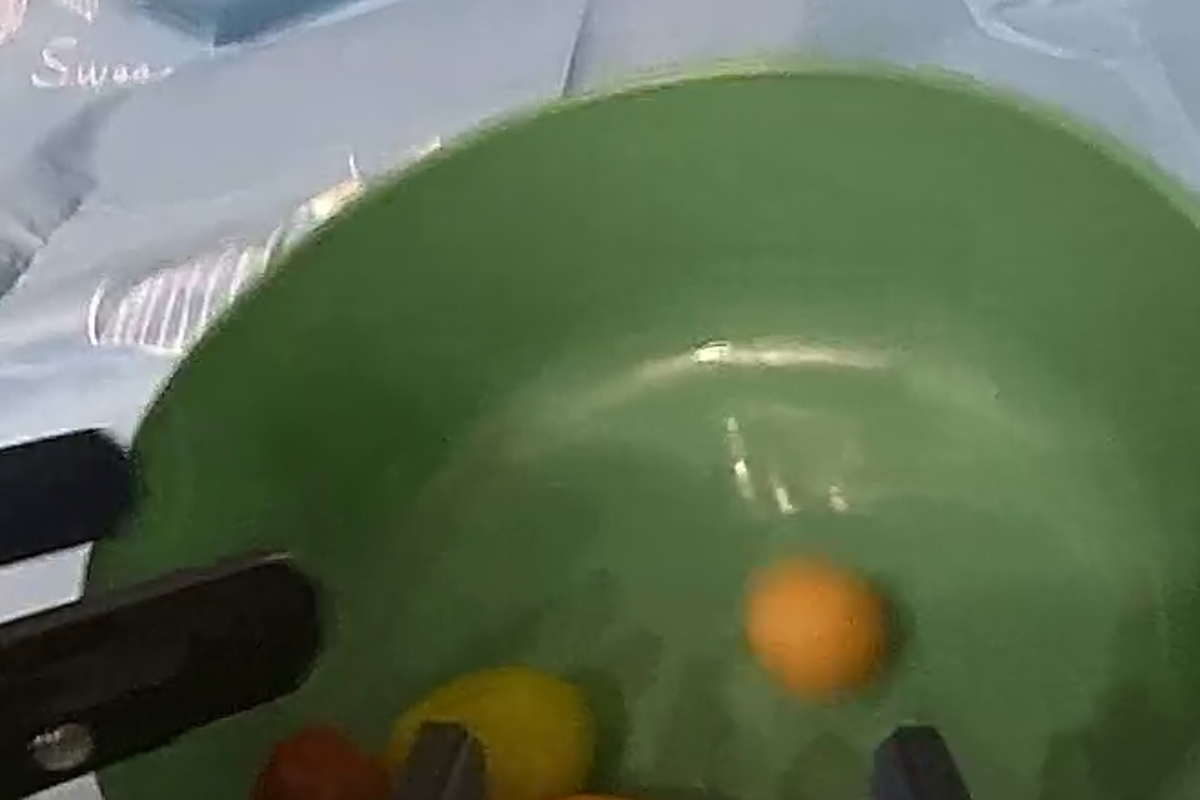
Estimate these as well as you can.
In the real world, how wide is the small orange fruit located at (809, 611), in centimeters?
2.7 cm
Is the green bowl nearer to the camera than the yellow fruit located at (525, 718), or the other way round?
The yellow fruit
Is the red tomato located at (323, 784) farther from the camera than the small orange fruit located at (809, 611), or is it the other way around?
The small orange fruit
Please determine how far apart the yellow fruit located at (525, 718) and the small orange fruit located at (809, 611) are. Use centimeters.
5.7 cm
